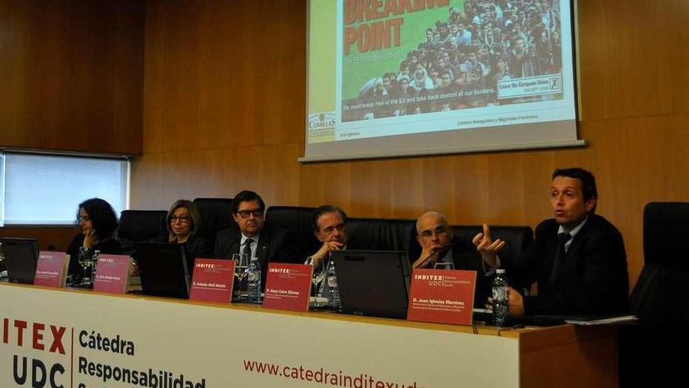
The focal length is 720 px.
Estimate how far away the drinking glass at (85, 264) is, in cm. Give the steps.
Opposite edges: (85, 247), (86, 288)
Physical size ≈ 17.8 cm
Size in pixels = sqrt((86 - 85)^2 + (288 - 247)^2) = 41 px
Depth = focal length * physical size / size in pixels = 720 * 17.8 / 41 = 312.6 cm
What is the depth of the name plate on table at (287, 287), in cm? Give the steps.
Opposite edges: (264, 287), (311, 287)
Physical size ≈ 14.0 cm
Size in pixels = 311 - 264 = 47 px
Depth = focal length * physical size / size in pixels = 720 * 14.0 / 47 = 214.5 cm
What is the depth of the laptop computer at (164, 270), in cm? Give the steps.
Opposite edges: (138, 271), (189, 271)
Physical size ≈ 18.0 cm
Size in pixels = 189 - 138 = 51 px
Depth = focal length * physical size / size in pixels = 720 * 18.0 / 51 = 254.1 cm
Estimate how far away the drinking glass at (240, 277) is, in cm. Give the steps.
Opposite edges: (240, 253), (240, 300)
Physical size ≈ 16.7 cm
Size in pixels = 300 - 253 = 47 px
Depth = focal length * physical size / size in pixels = 720 * 16.7 / 47 = 255.8 cm
